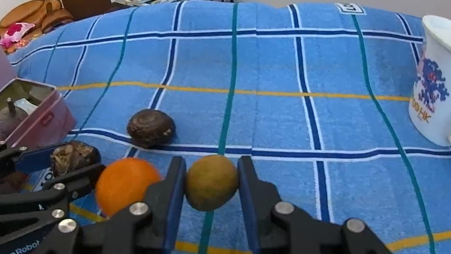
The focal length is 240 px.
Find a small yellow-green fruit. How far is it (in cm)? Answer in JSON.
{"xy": [213, 177], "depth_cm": 10.5}
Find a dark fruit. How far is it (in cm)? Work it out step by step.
Position in the image: (150, 127)
Edges: (128, 133), (173, 121)
Apparent span = √((173 - 128)² + (133 - 121)²) = 47 px
Physical span ≈ 4.0 cm
Distance from the camera = focal length × physical span / apparent span = 240 × 4.0 / 47 = 20.4 cm
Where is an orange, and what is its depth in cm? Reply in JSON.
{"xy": [124, 182], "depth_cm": 13.3}
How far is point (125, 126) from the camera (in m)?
0.222
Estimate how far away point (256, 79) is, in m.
0.253
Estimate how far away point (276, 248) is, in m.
0.063
